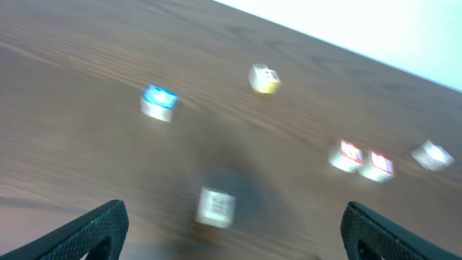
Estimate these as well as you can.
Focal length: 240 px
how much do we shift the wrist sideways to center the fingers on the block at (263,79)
Right 5.3 centimeters
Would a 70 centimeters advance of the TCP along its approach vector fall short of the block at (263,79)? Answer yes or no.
No
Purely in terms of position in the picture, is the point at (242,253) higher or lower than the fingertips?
Lower
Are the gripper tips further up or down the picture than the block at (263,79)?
Down
